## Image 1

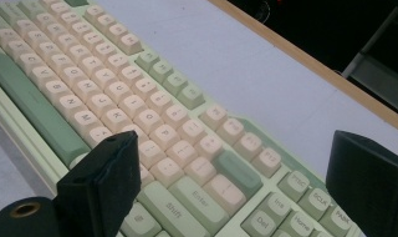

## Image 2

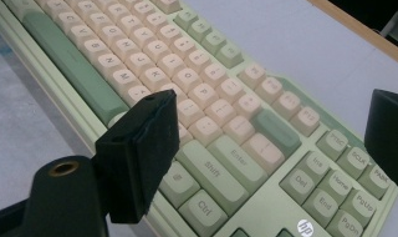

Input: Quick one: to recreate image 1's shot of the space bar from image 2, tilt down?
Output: no
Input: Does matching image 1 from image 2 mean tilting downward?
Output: no
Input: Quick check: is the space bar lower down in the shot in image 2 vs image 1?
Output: no
